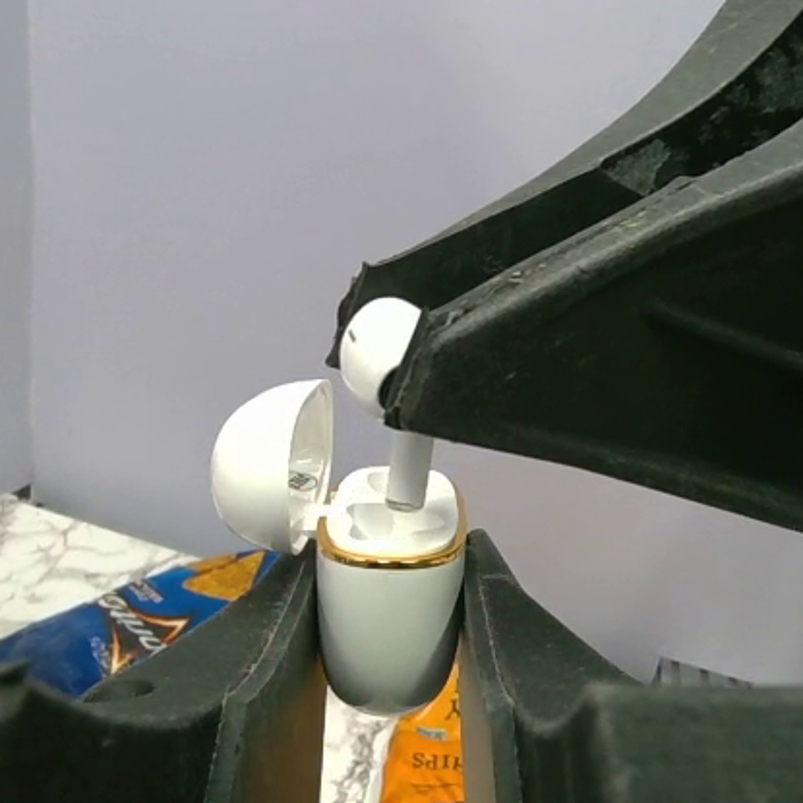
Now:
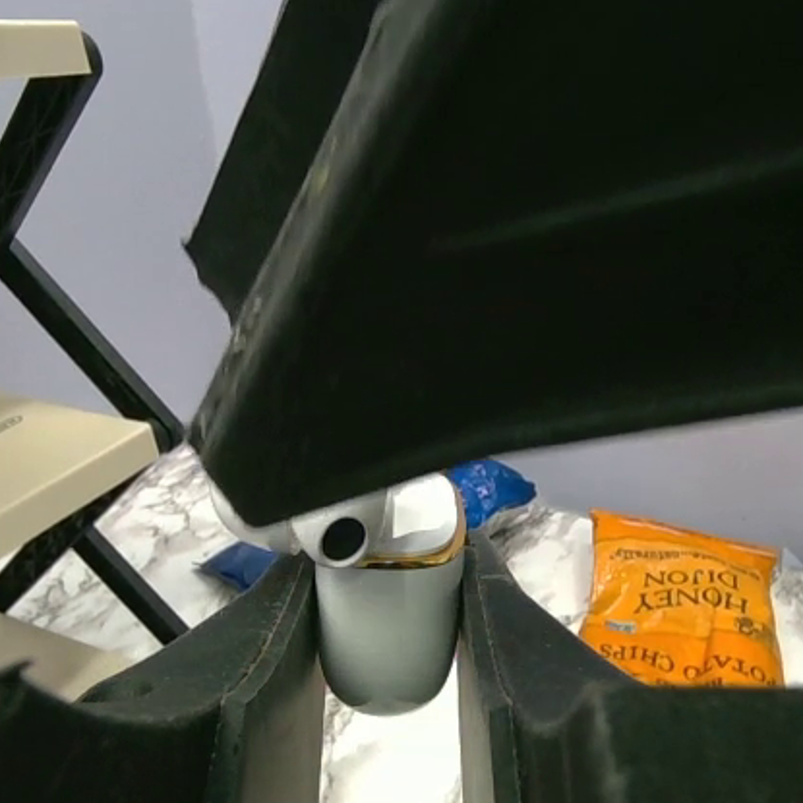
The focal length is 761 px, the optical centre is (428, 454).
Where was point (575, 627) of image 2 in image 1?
[385, 734]
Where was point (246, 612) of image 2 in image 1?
on the gripper
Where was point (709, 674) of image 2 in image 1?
hidden
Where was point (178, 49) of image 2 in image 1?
[8, 94]
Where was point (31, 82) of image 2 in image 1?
out of view
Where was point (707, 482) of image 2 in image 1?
hidden
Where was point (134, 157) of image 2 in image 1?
out of view
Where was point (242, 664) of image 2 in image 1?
on the gripper
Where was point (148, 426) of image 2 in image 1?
out of view
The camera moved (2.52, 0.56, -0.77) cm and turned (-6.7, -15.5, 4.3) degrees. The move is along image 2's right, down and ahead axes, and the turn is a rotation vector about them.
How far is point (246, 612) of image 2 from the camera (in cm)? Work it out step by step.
Match in image 1: it moves with the camera, so can't triangulate
Depth: about 10.0 cm
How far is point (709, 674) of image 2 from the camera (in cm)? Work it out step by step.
Match in image 1: hidden, so can't triangulate
Depth: about 53.1 cm
